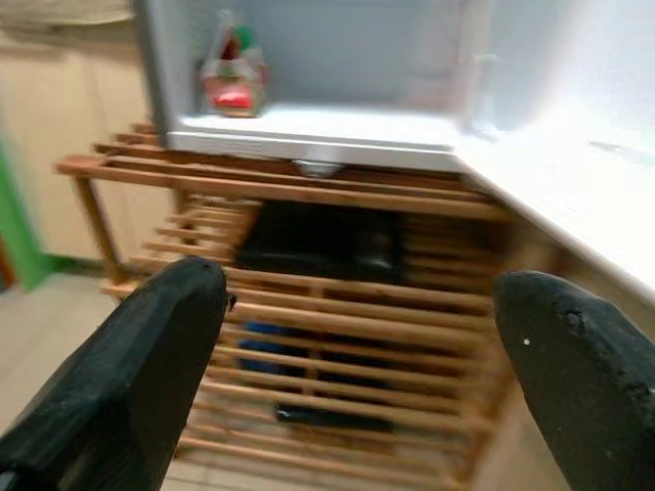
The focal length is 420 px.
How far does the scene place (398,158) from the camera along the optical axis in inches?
17.17

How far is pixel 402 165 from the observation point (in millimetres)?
439

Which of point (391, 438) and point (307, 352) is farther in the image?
point (391, 438)

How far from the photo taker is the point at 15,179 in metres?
1.080

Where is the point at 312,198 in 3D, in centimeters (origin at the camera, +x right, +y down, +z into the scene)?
(-1.5, -3.9, 40.4)

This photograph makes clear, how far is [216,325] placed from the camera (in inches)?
3.80

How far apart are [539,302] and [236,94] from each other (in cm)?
45.6

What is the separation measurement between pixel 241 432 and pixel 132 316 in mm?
847

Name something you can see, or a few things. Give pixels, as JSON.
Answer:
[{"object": "stand", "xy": [318, 240]}]

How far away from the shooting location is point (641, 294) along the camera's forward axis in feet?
0.655

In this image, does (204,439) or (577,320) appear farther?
(204,439)

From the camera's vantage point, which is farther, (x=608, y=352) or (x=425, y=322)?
(x=425, y=322)

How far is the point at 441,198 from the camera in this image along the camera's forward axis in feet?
1.333

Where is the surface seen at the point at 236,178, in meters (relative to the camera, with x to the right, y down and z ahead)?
(-0.095, -0.063, 0.433)

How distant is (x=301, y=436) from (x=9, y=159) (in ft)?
3.264

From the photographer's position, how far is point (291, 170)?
0.466 metres

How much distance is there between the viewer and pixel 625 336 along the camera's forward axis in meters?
0.065

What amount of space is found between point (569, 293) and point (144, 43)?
1.497 ft
